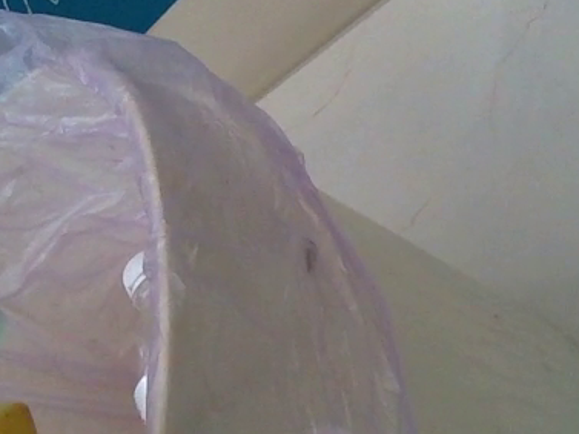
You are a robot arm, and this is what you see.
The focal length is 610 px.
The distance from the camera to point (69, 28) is 179 millimeters.
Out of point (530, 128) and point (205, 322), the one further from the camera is point (530, 128).
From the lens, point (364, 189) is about 499 millimeters away.
